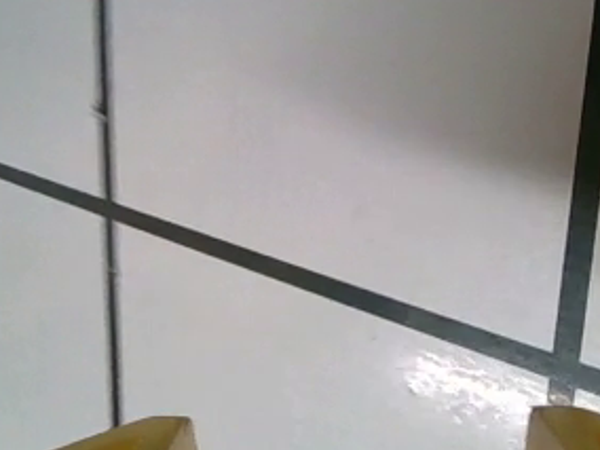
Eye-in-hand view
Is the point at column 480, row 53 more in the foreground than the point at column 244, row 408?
yes
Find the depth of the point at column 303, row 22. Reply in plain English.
Seen from the camera, the point at column 303, row 22 lies at a depth of 0.133 m.
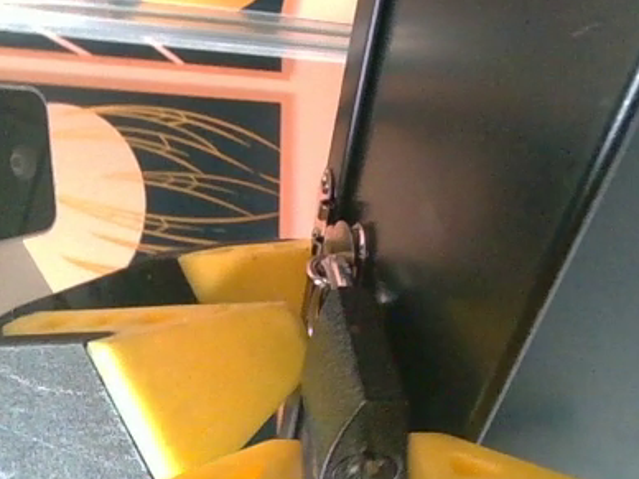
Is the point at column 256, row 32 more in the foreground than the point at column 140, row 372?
no
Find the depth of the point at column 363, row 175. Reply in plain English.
Seen from the camera, the point at column 363, row 175 lies at a depth of 0.137 m.
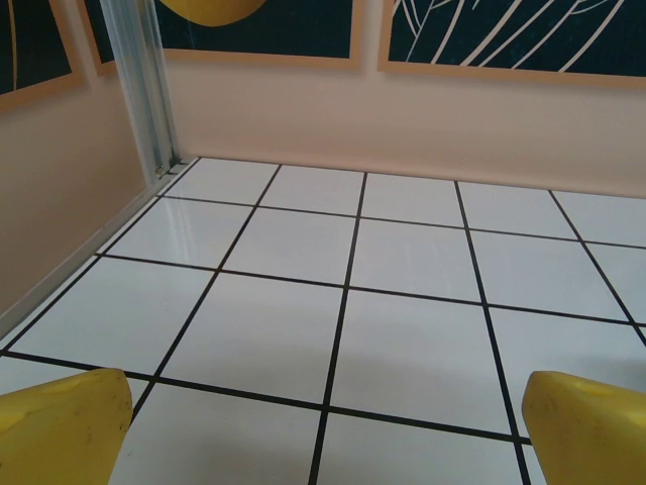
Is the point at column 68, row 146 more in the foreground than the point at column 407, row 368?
no
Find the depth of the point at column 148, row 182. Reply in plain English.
Seen from the camera, the point at column 148, row 182 lies at a depth of 0.489 m.
